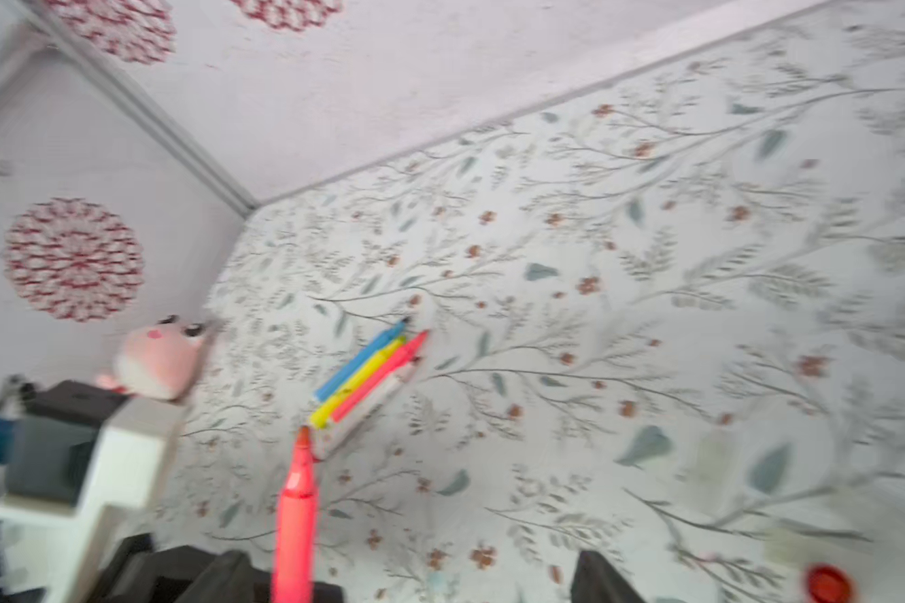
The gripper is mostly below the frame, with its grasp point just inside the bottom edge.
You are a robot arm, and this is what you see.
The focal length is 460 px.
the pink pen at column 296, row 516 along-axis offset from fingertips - 6.6 cm
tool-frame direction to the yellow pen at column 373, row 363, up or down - down
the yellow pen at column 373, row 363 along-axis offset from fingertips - 30.6 cm
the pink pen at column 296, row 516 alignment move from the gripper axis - 4.4 cm left / 5.9 cm down
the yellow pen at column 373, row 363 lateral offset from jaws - 3.3 cm left
